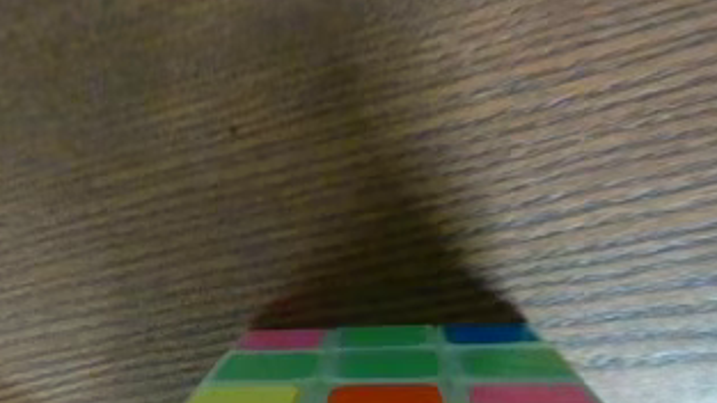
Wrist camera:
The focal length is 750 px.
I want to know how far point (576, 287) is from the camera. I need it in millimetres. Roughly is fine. Around 143 mm.
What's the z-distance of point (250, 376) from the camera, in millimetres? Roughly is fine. Around 111 mm.
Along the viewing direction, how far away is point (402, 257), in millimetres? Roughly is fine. Around 144 mm.
